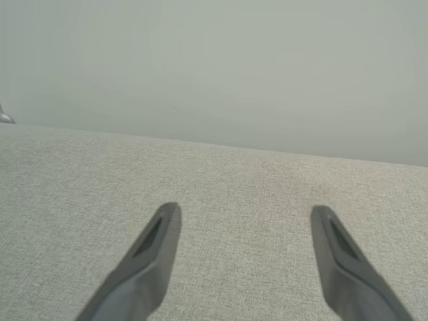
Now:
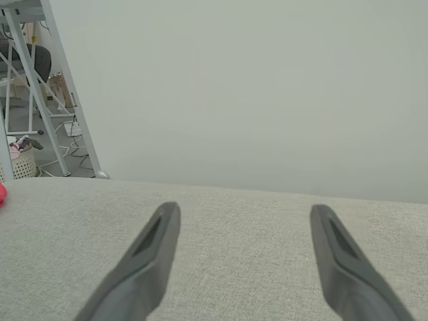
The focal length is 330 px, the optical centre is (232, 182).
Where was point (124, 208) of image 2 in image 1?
[24, 154]
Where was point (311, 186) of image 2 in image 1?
[230, 134]
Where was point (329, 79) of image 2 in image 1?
[244, 29]
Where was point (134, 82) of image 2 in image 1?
[37, 14]
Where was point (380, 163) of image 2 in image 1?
[289, 117]
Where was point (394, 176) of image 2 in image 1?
[300, 129]
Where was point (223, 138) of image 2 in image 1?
[138, 83]
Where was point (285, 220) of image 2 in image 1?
[190, 168]
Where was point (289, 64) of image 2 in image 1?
[205, 10]
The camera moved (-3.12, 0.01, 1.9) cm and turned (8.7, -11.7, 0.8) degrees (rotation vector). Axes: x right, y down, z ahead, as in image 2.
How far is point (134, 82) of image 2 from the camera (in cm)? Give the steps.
Match in image 1: (37, 14)
Lens distortion: small
Without the rotation = (37, 14) rotated by (-8.7, 11.7, -0.8) degrees = (126, 86)
Parallax in x = 126 − 134 = -8 px, too small to triangulate
Depth by eye ≈ 72.1 cm
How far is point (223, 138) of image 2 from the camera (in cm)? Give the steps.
Match in image 1: (138, 83)
Lens distortion: small
Without the rotation = (138, 83) rotated by (-8.7, 11.7, -0.8) degrees = (209, 139)
Parallax in x = 209 − 223 = -14 px
Pixels from centre = 209 − 232 = -23 px
Depth = (focal length × move right − pixels from centre × move ahead) ÷ parallax = (330 × (-3.12) − (-23) × 1.9) ÷ (-14) = (-1029.6 − (-43.7)) ÷ (-14) = -985.9 ÷ (-14) = 70.4 cm
